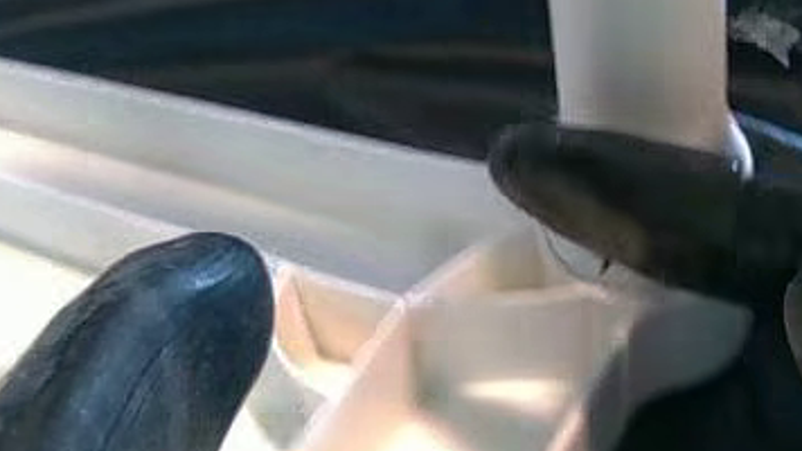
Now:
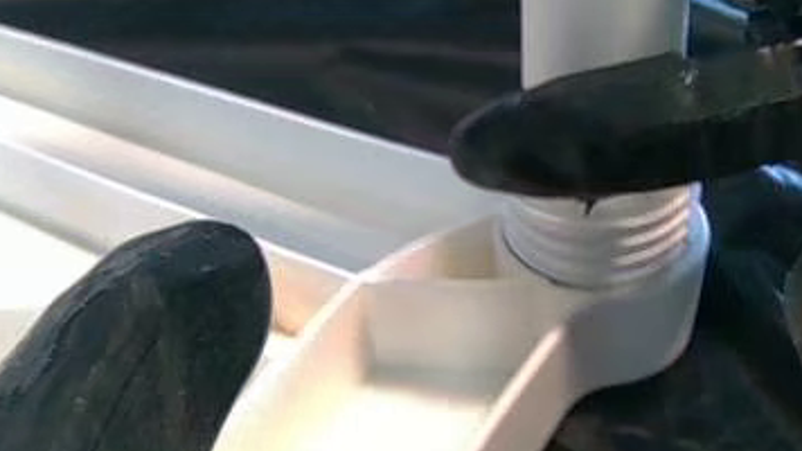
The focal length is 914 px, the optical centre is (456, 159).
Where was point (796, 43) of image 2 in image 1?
moved
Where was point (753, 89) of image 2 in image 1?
moved
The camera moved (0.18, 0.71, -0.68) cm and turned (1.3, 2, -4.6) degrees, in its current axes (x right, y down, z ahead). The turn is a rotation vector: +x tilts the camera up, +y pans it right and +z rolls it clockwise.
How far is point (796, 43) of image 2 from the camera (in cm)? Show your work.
Match in image 1: it moved, so can't triangulate
Depth ≈ 17.2 cm
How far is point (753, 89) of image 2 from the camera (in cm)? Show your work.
Match in image 1: it moved, so can't triangulate
Depth ≈ 16.5 cm
